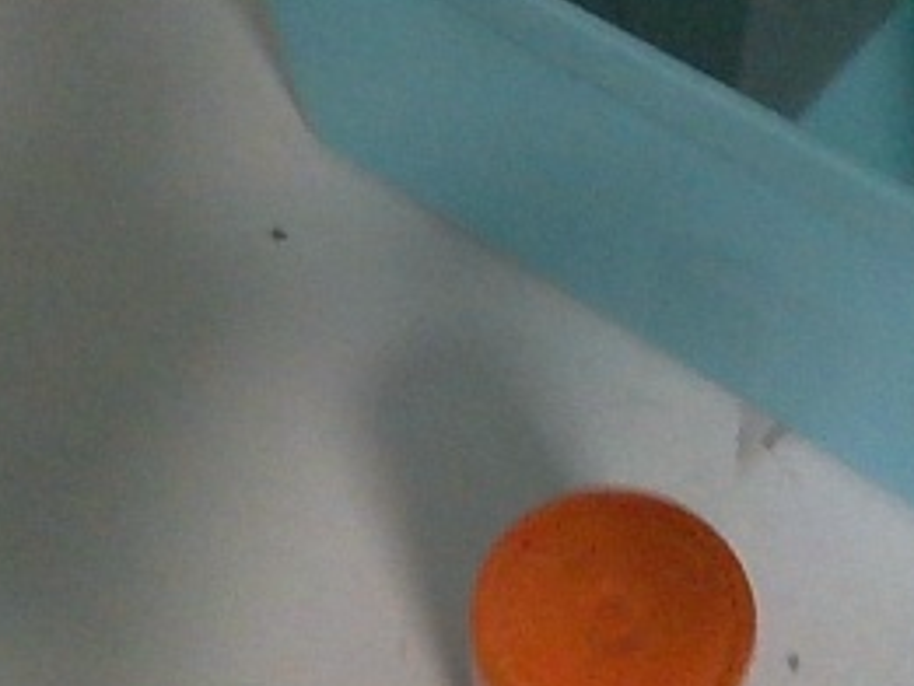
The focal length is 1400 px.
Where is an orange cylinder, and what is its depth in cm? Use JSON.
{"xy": [614, 617], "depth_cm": 22.2}
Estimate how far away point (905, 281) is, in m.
0.246
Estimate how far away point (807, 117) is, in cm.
37.4
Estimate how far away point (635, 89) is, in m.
0.255
